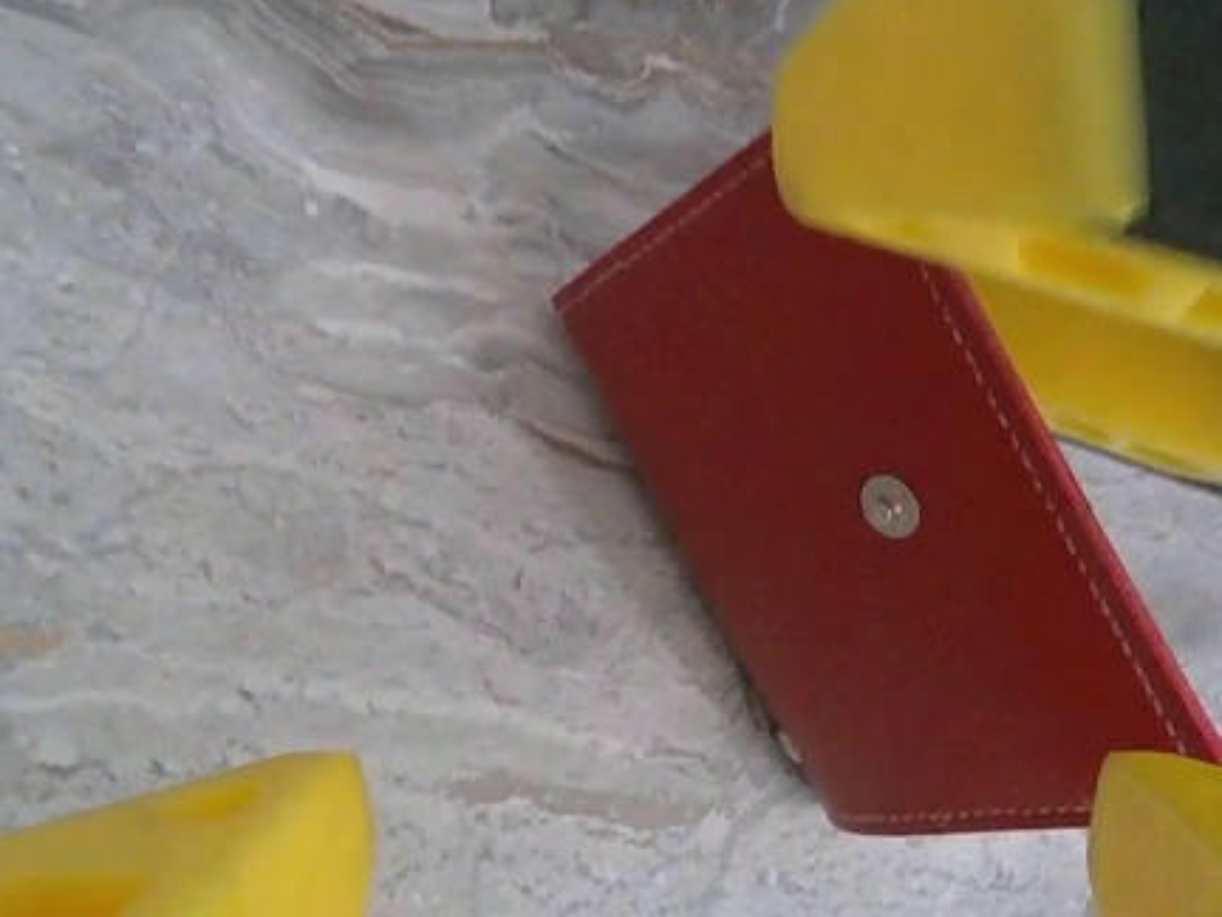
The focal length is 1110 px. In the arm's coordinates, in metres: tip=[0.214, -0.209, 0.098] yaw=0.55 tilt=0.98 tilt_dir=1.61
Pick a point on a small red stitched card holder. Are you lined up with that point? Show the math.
Small red stitched card holder: pixel (917, 592)
Where the gripper would land if lowered straight down: (377, 817)
Gap right in the image ≈ 0.055 m
Gap up in the image ≈ 0.030 m
Image right, in the arm's axes = (cos(yaw), sin(yaw)) = (cos(0.55), sin(0.55)) = (0.853, 0.523)
Image up, in the arm's axes = (-sin(yaw), cos(yaw)) = (-0.523, 0.853)
Move = gap right * image right + gap up * image up = 0.055 * (0.853, 0.523) + 0.030 * (-0.523, 0.853) = (0.031, 0.054) m
Goal = tip + move = (0.214, -0.209) + (0.031, 0.054) = (0.245, -0.155) m
Length of the move = sqrt(0.031^2 + 0.054^2) = 0.062 m
Lined up (within 0.02 m)? 0.062 >= 0.02, so no
